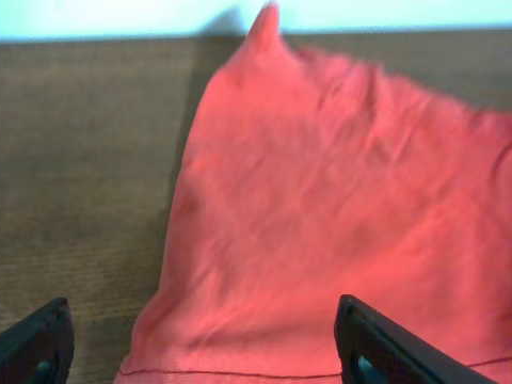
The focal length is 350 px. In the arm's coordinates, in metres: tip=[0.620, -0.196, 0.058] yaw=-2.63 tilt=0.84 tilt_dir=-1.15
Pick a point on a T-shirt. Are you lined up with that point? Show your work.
T-shirt: pixel (361, 190)
Going straight down, the gripper lands at: (190, 319)
Offset right in the image ≈ 0.084 m
Offset up in the image ≈ 0.062 m
Image right, in the arm's axes = (cos(yaw), sin(yaw)) = (cos(-2.63), sin(-2.63)) = (-0.872, -0.490)
Image up, in the arm's axes = (-sin(yaw), cos(yaw)) = (0.490, -0.872)
Move = offset right × image right + offset up × image up = 0.084 × (-0.872, -0.490) + 0.062 × (0.490, -0.872) = (-0.043, -0.095) m
Goal = tip + move = (0.620, -0.196) + (-0.043, -0.095) = (0.577, -0.291) m
Length of the move = √((-0.043)² + (-0.095)²) = 0.104 m
Lined up (within 0.02 m)? 0.104 ≥ 0.02, so no
